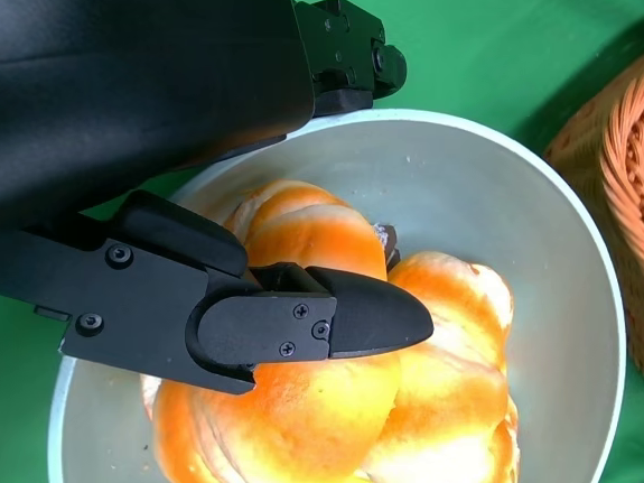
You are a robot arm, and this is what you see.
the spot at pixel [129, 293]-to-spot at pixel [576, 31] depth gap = 6.3 inches
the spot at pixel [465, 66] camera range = 9.4 inches
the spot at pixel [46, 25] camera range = 2.4 inches
